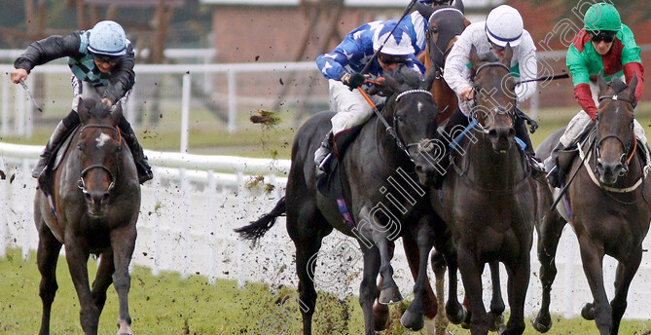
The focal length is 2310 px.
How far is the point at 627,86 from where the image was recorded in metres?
13.5

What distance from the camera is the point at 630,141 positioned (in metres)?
13.6

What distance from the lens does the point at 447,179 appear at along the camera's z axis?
13.5 m

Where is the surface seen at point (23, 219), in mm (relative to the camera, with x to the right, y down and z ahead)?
(-3038, 524, 23245)

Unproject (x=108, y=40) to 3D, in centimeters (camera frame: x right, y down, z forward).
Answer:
(-135, -79, 1435)

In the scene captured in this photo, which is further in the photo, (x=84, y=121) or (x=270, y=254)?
(x=270, y=254)

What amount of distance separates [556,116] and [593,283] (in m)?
29.8

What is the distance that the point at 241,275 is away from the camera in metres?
19.9

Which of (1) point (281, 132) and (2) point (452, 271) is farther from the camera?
(1) point (281, 132)

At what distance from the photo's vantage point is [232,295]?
1964cm

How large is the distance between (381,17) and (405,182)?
1638 inches

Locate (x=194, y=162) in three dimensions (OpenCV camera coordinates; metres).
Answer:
(-1.18, -0.05, 20.75)

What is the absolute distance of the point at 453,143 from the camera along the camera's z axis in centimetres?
1323

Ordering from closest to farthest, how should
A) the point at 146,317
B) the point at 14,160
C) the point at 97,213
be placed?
the point at 97,213 < the point at 146,317 < the point at 14,160

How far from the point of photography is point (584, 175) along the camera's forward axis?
14.5m

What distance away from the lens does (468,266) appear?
42.9 feet

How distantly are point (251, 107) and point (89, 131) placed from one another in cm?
3084

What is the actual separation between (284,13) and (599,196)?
4725 centimetres

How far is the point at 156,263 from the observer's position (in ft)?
70.1

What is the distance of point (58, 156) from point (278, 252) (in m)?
5.32

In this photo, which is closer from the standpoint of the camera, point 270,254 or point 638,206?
point 638,206

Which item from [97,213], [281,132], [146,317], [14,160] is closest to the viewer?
[97,213]

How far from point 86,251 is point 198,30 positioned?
59163 millimetres
